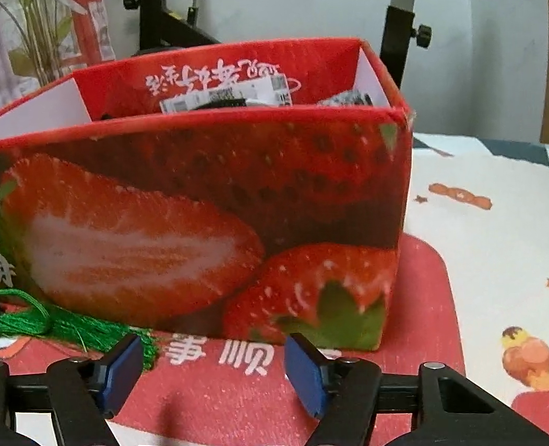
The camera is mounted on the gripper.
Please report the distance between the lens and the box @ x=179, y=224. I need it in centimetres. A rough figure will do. Roughly 17cm.
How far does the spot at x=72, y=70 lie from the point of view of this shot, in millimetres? Around 676mm.
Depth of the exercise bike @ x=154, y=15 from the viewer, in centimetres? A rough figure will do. Looks like 83cm.
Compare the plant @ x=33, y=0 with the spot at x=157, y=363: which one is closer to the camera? That's the spot at x=157, y=363.
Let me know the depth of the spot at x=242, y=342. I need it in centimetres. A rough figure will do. The camera is 21cm from the spot at x=242, y=342.
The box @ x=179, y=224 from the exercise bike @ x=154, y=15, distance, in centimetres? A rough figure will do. Around 87cm.
